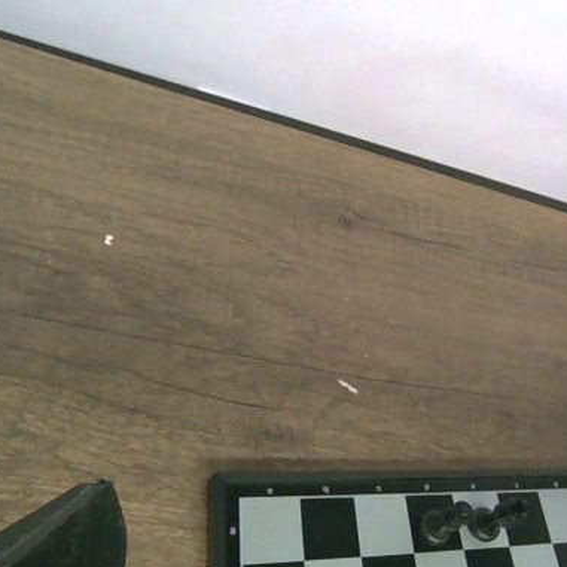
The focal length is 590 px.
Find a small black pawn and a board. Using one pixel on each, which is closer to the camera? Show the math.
Small black pawn: pixel (439, 521), depth ≈ 33.0 cm
Board: pixel (323, 564), depth ≈ 29.9 cm
Compare the depths: 29.9 < 33.0
Closer to the camera: board
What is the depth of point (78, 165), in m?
0.402
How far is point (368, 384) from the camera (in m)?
0.390
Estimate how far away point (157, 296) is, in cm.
36.9
